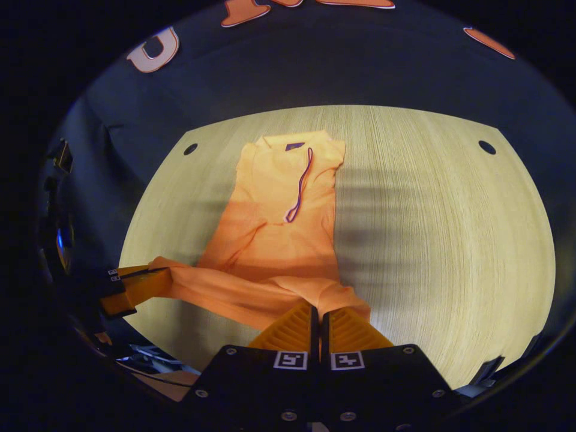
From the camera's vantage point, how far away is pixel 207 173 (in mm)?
430

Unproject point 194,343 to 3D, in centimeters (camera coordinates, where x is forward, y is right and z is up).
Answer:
(24.1, -18.4, -25.4)

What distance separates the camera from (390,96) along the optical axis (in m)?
0.355

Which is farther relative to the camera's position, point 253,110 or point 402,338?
point 253,110

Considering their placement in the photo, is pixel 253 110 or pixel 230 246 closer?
pixel 230 246

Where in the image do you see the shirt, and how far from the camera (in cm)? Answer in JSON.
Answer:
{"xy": [282, 228], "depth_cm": 28.8}

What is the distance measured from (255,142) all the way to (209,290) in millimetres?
397

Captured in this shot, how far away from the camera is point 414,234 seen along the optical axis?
0.761ft

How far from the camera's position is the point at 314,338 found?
3.45 inches

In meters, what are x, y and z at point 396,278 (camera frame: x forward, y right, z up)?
(0.211, 0.141, -0.095)

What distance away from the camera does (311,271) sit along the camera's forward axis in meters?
0.247

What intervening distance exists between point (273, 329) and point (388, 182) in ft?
0.976

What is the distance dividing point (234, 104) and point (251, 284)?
0.594 m

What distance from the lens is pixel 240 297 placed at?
0.538 ft

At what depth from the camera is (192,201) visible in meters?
0.398

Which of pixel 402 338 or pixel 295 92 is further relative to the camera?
pixel 295 92

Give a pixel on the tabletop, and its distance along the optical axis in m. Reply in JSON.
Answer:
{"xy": [441, 228], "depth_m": 0.220}

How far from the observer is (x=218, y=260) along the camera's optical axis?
11.30 inches

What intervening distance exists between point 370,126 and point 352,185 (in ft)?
0.688
